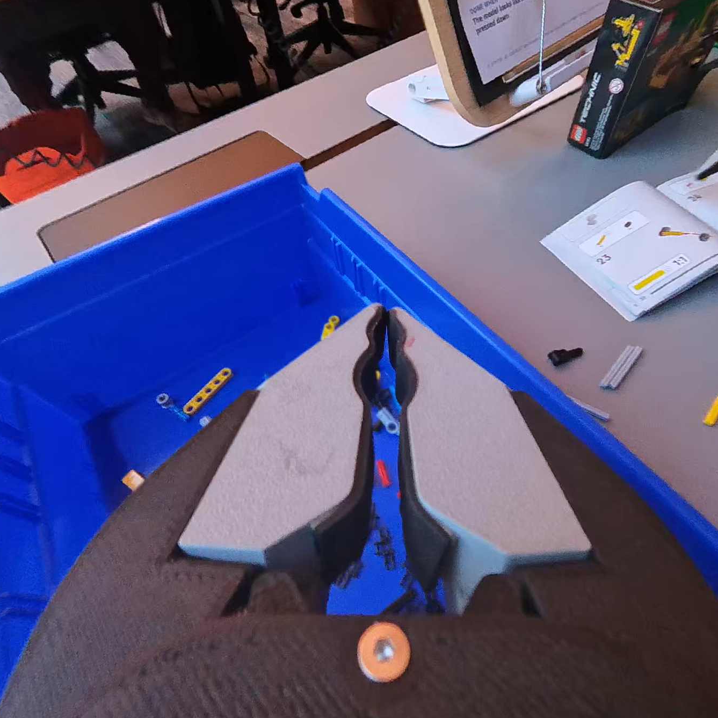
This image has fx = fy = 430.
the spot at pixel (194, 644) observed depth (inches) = 2
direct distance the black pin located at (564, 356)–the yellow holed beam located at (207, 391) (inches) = 9
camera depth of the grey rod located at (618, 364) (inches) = 11
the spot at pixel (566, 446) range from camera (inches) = 3
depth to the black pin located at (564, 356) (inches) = 11
